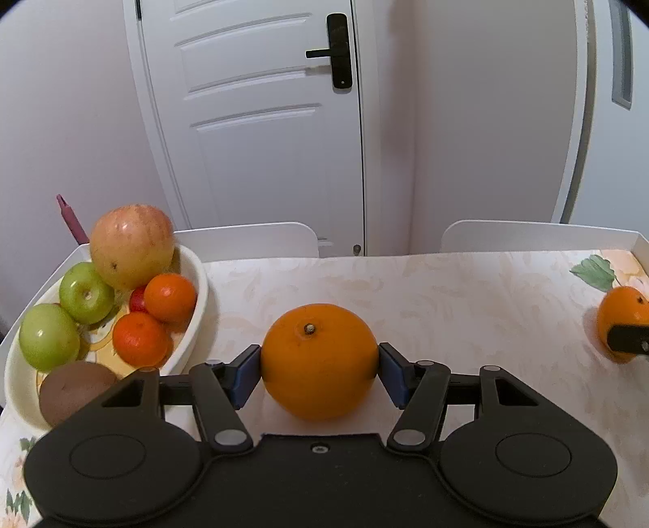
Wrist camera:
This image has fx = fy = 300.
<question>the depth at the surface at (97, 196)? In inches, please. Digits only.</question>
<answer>29.5</answer>
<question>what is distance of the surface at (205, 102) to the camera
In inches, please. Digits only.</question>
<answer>35.9</answer>
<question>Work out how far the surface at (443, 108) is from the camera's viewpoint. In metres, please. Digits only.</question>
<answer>0.623</answer>
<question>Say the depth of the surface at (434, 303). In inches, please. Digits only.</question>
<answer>8.3</answer>
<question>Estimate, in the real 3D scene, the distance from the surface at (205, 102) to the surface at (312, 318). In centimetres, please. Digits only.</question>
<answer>110.5</answer>
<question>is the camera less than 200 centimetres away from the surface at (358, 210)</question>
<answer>Yes.</answer>
